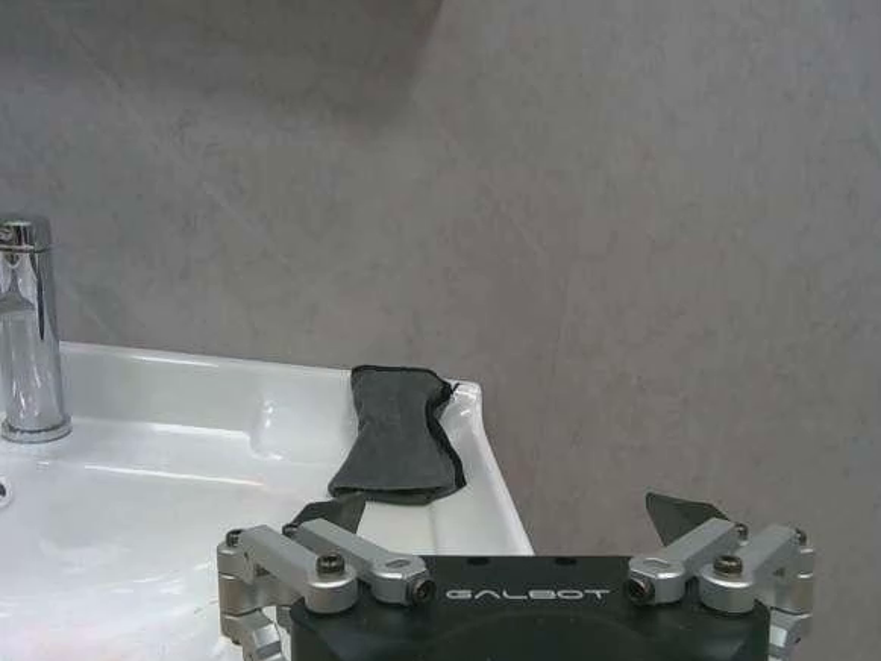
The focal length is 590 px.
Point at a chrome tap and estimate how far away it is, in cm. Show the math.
Location: (35, 410)
Edges: (35, 217), (35, 441)
Size in pixels = 441 − 217 = 224 px
True size ≈ 18.9 cm
Distance from the camera = focal length × true size ÷ size in pixels = 590 × 18.9 ÷ 224 = 49.8 cm
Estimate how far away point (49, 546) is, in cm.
45.8
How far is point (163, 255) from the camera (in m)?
0.550
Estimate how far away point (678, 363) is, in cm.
65.3
